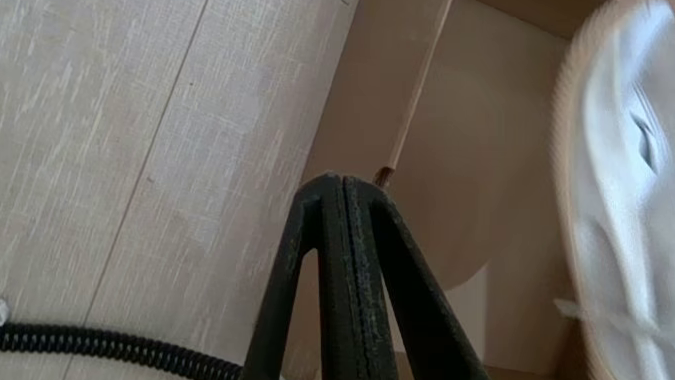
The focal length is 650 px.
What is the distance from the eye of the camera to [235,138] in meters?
0.478

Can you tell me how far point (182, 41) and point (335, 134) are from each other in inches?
4.90

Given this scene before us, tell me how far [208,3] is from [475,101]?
224 mm

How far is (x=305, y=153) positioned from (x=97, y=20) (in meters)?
0.175

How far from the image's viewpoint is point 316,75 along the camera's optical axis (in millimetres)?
490

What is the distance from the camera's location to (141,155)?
17.91 inches

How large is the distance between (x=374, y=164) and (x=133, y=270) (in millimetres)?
200

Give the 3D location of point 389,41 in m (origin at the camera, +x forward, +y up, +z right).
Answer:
(0.428, 0.095, 0.032)

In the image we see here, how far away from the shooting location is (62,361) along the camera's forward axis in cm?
46.2

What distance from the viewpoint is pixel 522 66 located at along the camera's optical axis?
0.545 meters

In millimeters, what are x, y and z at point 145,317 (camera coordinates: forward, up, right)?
(480, -97, -146)

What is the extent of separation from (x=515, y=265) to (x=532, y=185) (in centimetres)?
7.4

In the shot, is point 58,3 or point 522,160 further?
point 522,160

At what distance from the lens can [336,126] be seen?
1.534ft

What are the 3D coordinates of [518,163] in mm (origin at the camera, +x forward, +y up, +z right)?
(570, 22, 152)

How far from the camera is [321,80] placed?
0.492m

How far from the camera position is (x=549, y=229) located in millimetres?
601

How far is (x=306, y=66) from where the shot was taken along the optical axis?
1.595 ft

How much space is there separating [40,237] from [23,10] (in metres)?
0.152
